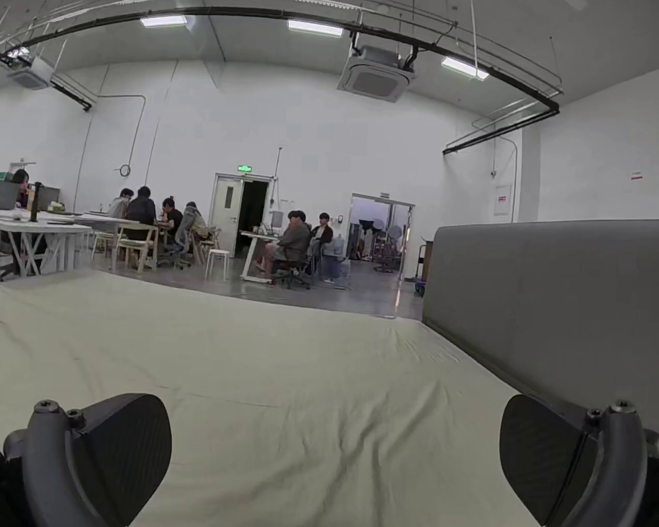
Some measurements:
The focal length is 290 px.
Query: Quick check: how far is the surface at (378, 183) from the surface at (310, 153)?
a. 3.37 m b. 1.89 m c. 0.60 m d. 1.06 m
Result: b. 1.89 m
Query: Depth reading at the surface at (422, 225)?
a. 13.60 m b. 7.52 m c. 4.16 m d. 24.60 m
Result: b. 7.52 m
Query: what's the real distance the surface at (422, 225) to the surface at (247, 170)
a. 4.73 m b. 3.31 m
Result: a. 4.73 m
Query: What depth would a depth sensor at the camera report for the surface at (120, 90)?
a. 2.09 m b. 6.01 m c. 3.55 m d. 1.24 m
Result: b. 6.01 m
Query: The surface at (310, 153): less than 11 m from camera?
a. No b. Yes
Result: b. Yes
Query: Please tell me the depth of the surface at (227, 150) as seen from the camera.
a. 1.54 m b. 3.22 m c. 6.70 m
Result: c. 6.70 m
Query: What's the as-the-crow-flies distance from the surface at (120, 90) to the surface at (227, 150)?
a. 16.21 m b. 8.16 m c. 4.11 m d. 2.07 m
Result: c. 4.11 m
